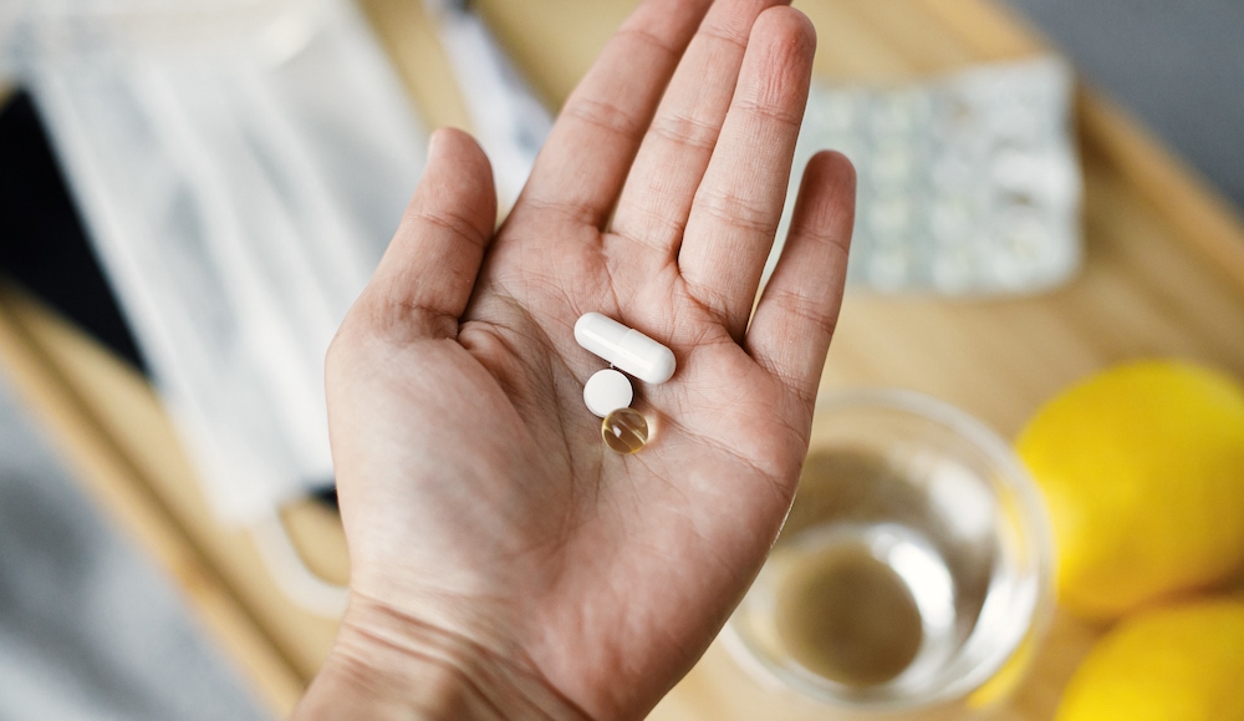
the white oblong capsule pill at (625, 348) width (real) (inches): 0.3
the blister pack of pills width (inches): 2.3
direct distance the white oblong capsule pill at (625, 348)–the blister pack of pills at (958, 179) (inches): 5.1
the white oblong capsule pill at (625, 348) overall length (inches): 0.8
